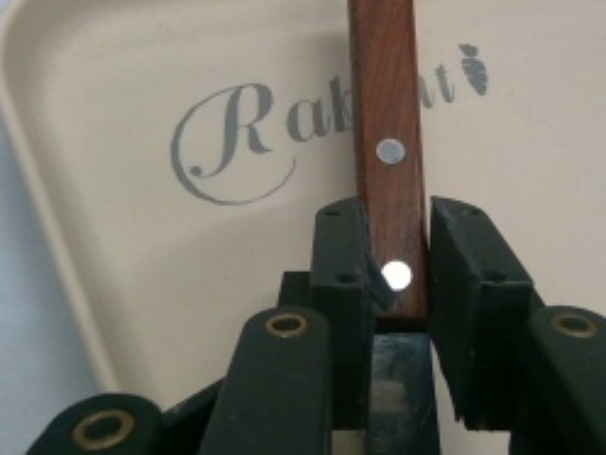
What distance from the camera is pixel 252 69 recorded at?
0.141m

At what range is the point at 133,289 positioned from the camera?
0.109 metres

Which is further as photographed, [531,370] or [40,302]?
[40,302]

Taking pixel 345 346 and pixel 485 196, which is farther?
pixel 485 196

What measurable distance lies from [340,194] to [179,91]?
0.047 meters

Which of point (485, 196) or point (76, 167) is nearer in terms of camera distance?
point (76, 167)

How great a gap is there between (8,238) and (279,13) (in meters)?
0.091

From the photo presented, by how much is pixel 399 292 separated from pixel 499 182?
0.065m

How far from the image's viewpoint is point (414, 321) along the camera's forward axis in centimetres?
9.4

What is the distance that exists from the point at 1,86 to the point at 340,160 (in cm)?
7.4

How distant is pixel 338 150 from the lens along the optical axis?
135 millimetres

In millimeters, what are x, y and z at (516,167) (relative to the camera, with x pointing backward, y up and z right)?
(-147, 17, 61)

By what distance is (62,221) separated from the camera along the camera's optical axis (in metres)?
0.103

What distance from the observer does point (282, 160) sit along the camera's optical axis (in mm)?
130

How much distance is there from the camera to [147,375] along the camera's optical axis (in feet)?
0.337

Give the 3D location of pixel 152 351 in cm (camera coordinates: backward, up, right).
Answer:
(-10.5, -2.4, -2.9)

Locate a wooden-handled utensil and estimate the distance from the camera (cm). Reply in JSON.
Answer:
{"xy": [387, 138], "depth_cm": 10.6}

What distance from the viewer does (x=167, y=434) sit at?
2.46 inches
